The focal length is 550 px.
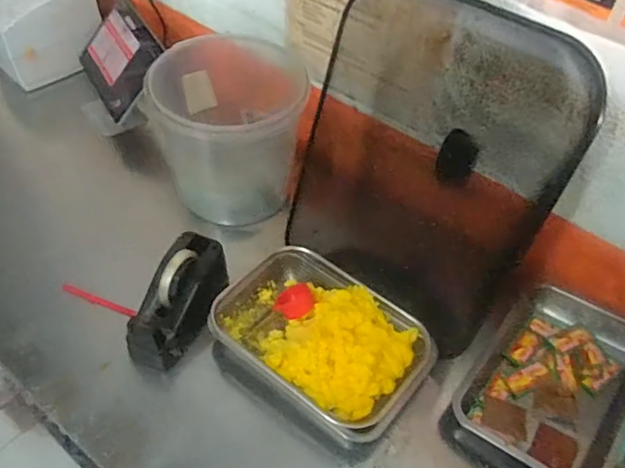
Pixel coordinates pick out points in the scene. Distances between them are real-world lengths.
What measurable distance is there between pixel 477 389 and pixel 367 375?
17.9cm

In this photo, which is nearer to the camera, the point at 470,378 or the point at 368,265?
the point at 470,378

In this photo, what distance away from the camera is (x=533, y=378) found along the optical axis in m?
0.81

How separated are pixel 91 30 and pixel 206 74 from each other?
0.36 meters

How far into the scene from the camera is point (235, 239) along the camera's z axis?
1.02 metres

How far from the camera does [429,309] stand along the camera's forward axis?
936 millimetres

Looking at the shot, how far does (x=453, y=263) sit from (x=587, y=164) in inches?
9.78

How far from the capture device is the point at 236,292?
831mm

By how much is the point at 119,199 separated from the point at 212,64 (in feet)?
2.84

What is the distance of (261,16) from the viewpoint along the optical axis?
38.78 inches

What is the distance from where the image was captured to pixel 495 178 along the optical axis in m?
0.86

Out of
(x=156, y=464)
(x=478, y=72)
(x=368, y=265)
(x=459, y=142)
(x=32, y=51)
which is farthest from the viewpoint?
(x=32, y=51)

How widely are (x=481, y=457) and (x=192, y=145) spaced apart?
651 mm

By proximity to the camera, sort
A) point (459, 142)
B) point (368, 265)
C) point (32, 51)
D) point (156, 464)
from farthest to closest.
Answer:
1. point (32, 51)
2. point (368, 265)
3. point (459, 142)
4. point (156, 464)

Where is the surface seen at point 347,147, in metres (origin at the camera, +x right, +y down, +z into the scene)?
(0.059, -0.144, 0.969)

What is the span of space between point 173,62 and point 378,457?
2.305 feet

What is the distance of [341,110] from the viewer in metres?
0.96

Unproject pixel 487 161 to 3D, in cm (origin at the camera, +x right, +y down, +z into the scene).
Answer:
(25.9, -10.4, 85.6)

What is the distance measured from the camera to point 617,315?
2.780 ft

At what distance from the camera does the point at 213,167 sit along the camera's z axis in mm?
939

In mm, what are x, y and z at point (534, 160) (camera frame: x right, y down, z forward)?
(308, -98, 803)

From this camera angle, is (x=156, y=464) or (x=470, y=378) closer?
(x=156, y=464)

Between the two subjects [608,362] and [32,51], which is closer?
[608,362]
